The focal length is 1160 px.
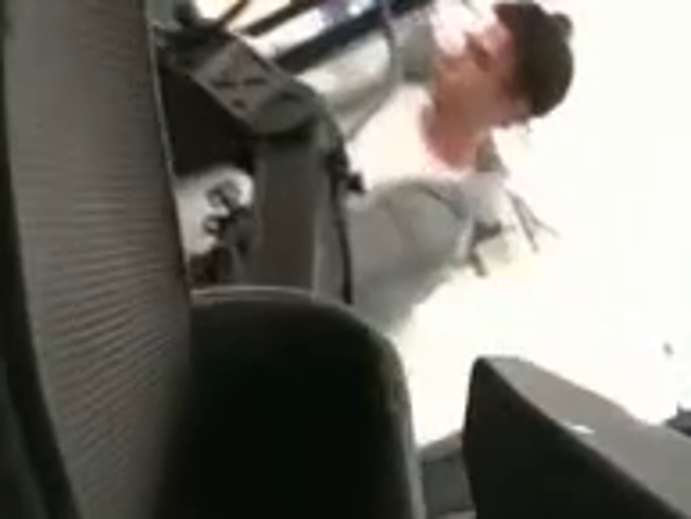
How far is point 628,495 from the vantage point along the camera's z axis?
83 mm

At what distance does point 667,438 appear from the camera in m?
0.093

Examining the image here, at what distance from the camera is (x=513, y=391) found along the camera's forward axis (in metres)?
0.101

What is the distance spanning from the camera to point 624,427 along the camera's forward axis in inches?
3.70
